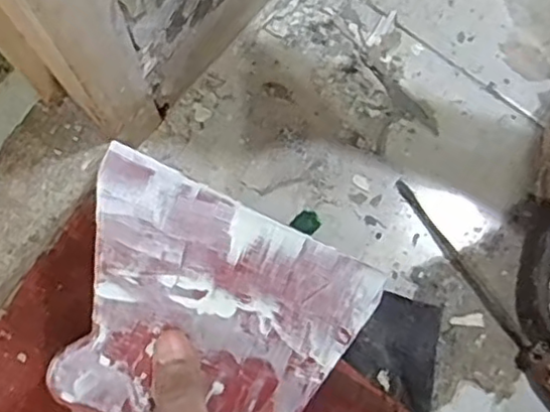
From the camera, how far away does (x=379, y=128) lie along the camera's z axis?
1.669 ft

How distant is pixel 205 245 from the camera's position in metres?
0.347

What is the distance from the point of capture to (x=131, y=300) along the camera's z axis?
324 millimetres

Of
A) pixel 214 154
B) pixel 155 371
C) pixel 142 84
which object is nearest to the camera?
pixel 155 371

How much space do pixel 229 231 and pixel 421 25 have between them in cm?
27.9

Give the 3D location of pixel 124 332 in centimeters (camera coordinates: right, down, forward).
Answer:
(-7.2, 6.0, 32.0)

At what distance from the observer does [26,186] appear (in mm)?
442

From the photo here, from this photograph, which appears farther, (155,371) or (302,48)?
(302,48)

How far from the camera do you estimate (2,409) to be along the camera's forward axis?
44.0cm

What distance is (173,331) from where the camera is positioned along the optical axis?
32.7 centimetres

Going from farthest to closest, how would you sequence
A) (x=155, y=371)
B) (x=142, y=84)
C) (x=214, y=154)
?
(x=214, y=154) > (x=142, y=84) > (x=155, y=371)

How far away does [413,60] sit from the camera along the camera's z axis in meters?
0.523

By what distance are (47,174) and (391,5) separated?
0.989ft

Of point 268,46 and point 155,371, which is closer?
point 155,371

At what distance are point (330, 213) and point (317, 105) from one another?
0.281ft

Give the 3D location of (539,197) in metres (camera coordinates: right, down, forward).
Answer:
(0.197, -0.007, 0.494)

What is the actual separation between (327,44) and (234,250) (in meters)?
0.235

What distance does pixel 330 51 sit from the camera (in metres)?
0.518

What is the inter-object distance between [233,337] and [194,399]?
0.154 ft

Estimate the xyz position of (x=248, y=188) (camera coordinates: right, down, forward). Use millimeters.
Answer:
(-20, -14, 497)

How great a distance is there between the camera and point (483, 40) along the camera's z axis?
1.742 ft

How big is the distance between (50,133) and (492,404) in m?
0.361

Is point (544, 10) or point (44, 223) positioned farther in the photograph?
point (544, 10)
